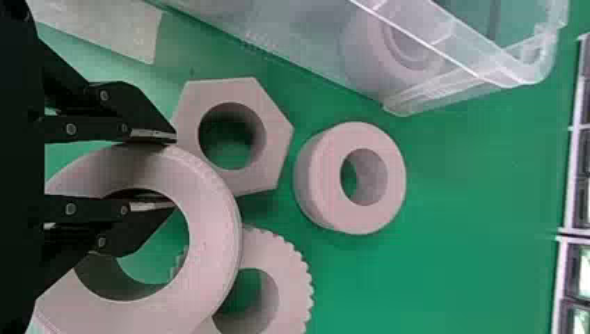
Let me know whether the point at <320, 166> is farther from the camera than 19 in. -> no
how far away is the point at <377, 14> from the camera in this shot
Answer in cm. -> 17.9 cm
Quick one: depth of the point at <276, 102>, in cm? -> 28.5 cm
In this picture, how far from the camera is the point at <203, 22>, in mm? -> 263 mm
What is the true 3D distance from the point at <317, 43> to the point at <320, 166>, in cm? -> 10.1 cm
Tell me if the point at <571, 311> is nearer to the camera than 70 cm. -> yes
